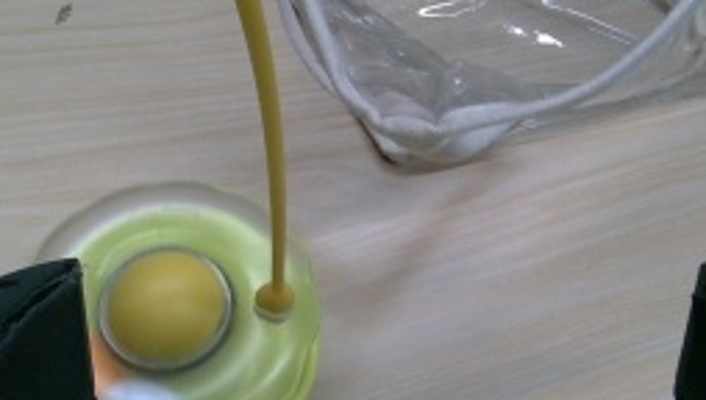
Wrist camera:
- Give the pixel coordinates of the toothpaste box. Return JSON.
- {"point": null}
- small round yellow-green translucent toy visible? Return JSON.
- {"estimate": true}
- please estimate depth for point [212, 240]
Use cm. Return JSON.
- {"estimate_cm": 18.3}
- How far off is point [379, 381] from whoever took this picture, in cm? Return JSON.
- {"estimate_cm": 22.4}
